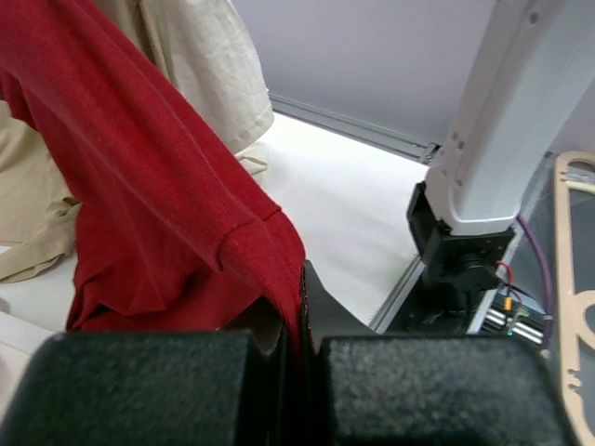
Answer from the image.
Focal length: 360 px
Q: Report the depth value at point [370, 321]. Reply in plain English.
A: Roughly 39.8 centimeters from the viewpoint.
Q: Report the depth value at point [204, 182]. Reply in plain English.
A: Roughly 11.6 centimeters from the viewpoint.
Q: Report the depth value at point [50, 175]. Reply in plain English.
A: Roughly 63.0 centimeters from the viewpoint.
Q: Report the depth value at point [404, 326]. Reply in plain English.
A: Roughly 38.2 centimeters from the viewpoint.
Q: Report the depth value at point [33, 237]. Reply in plain English.
A: Roughly 49.9 centimeters from the viewpoint.
Q: Report the depth value at point [548, 316]. Reply in plain English.
A: Roughly 36.6 centimeters from the viewpoint.
Q: If you measured straight from point [548, 316] to point [404, 326] with a ruler, what would you get? Reply in plain English.
A: Somewhere around 14.3 centimeters.
